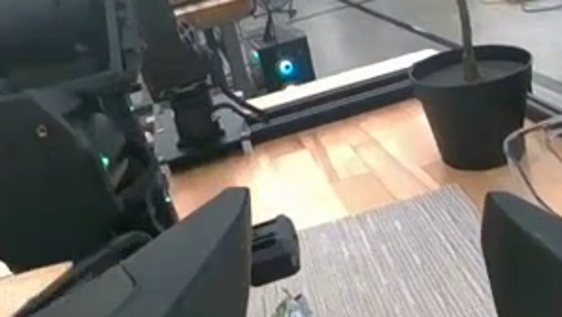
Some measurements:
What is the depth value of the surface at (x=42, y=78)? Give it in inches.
~12.2 in
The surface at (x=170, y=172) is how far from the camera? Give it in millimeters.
~776 mm
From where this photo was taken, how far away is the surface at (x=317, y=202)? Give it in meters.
~0.622 m
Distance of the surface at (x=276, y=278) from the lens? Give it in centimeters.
~35.7 cm
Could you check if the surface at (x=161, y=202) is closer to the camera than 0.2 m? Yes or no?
no
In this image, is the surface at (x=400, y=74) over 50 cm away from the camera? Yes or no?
yes
